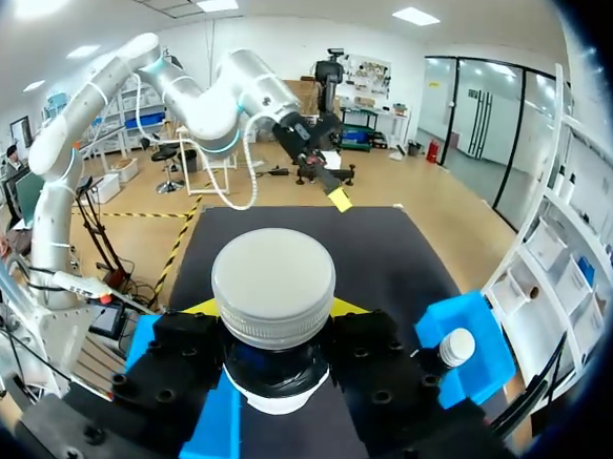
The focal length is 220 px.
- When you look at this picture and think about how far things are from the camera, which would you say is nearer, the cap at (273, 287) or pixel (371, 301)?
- It's the cap at (273, 287).
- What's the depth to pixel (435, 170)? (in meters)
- 3.356 meters, roughly.
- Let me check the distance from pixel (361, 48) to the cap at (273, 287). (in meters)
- Roughly 4.656 meters.
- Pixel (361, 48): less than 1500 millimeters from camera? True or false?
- false
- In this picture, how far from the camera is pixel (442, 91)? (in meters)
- That's 3.132 meters.
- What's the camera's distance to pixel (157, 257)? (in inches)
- I'd say 53.3 inches.
